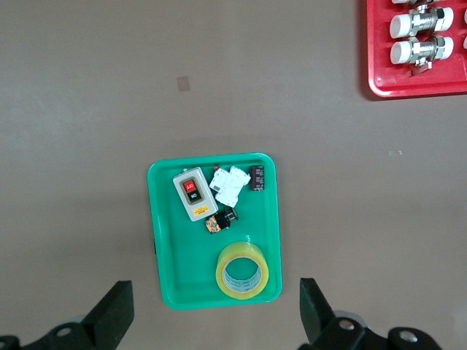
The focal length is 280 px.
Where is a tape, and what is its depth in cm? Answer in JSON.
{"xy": [246, 288], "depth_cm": 60.7}
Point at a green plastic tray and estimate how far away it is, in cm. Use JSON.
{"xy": [187, 251], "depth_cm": 63.1}
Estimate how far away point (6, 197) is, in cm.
60.2
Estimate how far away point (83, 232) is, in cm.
61.9
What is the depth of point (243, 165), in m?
0.596
